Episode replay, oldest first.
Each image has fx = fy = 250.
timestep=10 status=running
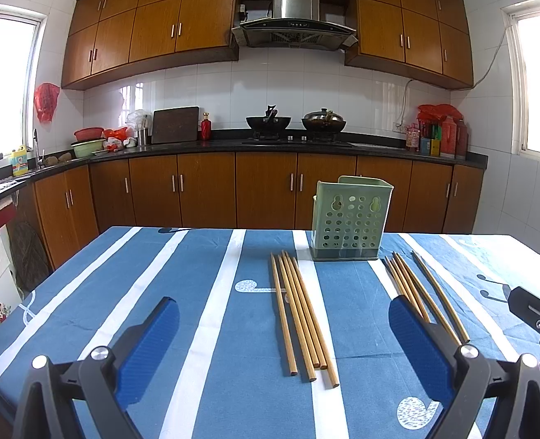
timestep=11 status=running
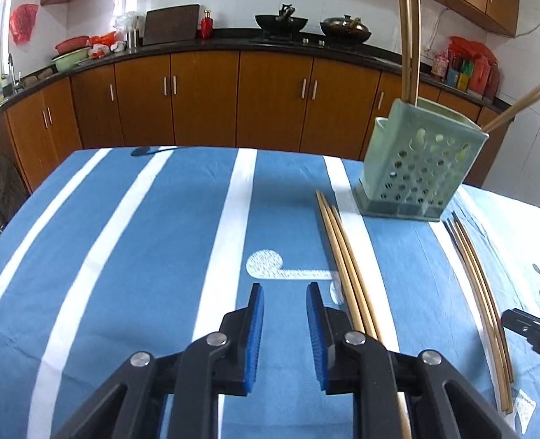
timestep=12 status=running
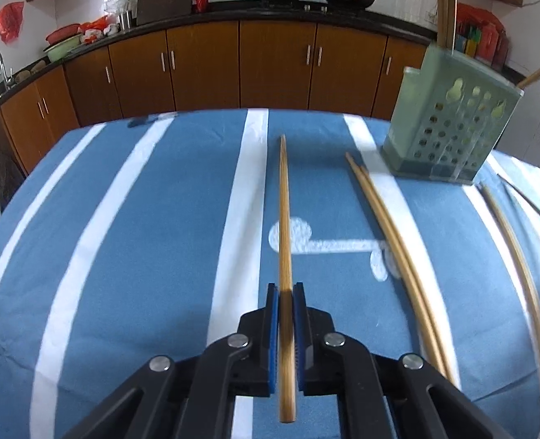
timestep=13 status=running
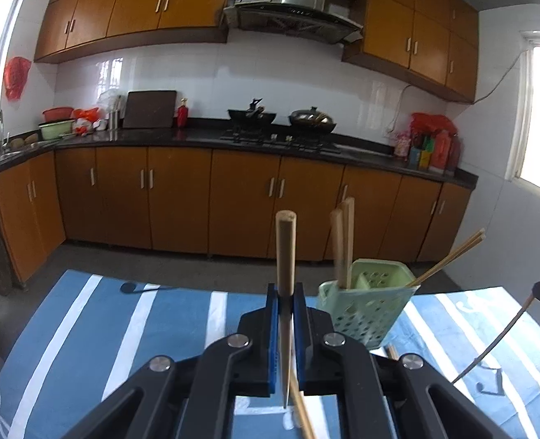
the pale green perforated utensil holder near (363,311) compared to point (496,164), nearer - The pale green perforated utensil holder near (363,311).
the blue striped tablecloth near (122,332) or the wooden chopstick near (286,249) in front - The wooden chopstick.
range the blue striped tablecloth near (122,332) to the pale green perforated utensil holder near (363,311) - 0.37 meters.
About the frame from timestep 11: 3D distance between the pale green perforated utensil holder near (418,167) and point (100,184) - 0.41 meters.
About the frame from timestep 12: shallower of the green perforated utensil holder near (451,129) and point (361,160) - The green perforated utensil holder near (451,129).
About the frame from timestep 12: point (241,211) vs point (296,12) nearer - Point (241,211).
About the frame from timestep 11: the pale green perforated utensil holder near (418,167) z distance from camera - 0.24 meters.
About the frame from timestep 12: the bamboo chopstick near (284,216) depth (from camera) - 0.16 meters.
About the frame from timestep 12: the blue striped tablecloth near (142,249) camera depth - 0.17 meters.
